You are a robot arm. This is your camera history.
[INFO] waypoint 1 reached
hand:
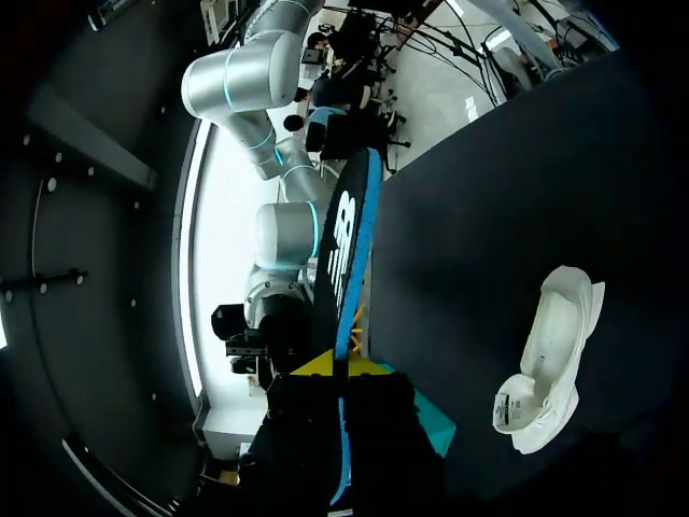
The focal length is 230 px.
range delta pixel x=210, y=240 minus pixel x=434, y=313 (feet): 7
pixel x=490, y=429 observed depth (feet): 1
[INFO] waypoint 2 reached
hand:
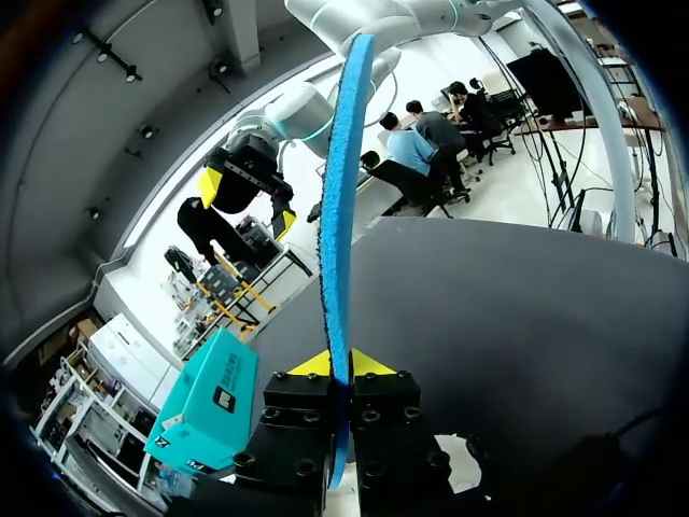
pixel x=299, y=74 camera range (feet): 8
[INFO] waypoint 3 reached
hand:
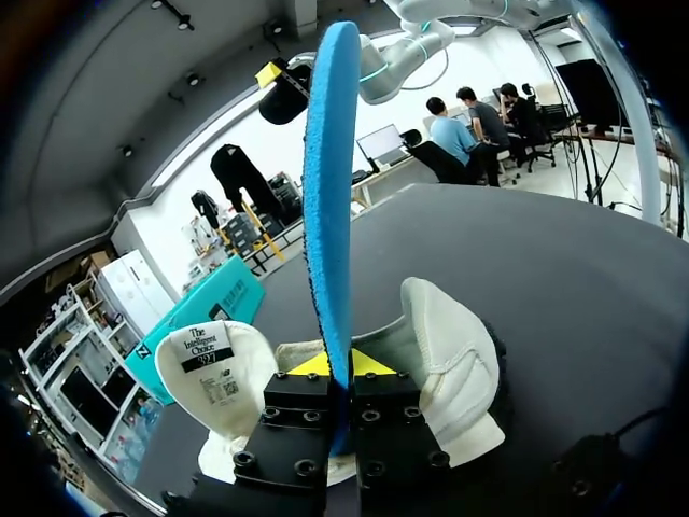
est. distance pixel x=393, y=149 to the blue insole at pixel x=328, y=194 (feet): 10
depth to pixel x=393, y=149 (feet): 9
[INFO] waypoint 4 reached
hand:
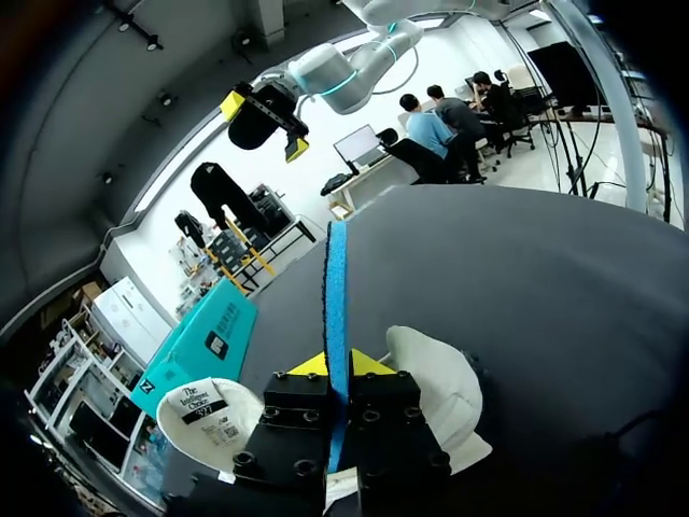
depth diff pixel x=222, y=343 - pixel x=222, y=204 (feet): -5
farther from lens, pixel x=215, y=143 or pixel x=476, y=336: pixel x=215, y=143
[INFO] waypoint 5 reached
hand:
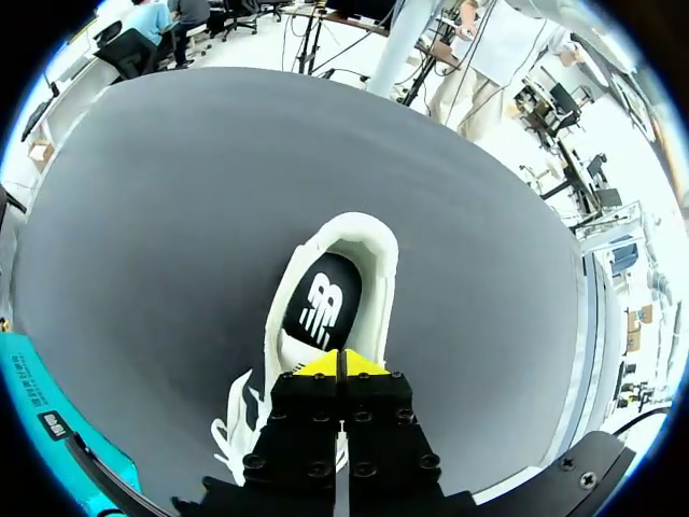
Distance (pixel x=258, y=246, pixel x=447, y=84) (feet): 4
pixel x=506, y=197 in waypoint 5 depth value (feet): 1
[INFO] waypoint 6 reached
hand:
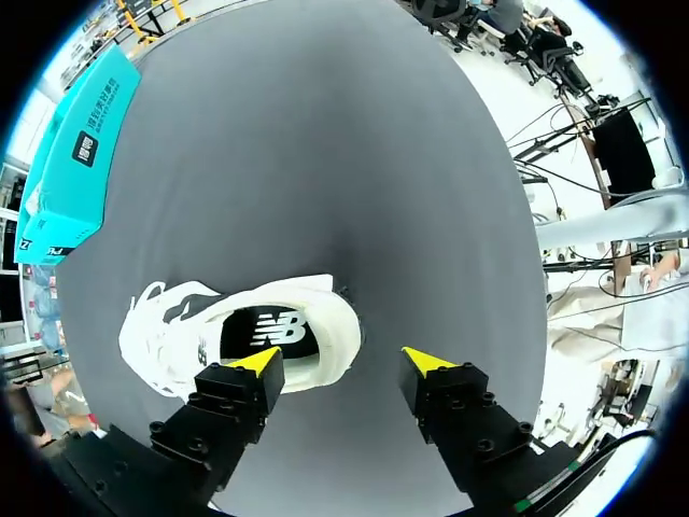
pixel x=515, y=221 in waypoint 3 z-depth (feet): 1
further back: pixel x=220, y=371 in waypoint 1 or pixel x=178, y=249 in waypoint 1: pixel x=220, y=371 in waypoint 1
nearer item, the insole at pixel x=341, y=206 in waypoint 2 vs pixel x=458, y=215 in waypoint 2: insole at pixel x=341, y=206 in waypoint 2
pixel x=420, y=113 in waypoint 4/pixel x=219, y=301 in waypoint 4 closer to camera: pixel x=219, y=301 in waypoint 4
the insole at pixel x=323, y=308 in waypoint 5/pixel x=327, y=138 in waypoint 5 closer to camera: insole at pixel x=323, y=308 in waypoint 5
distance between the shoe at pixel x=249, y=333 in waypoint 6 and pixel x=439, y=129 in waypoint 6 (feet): 1
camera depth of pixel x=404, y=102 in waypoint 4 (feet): 6
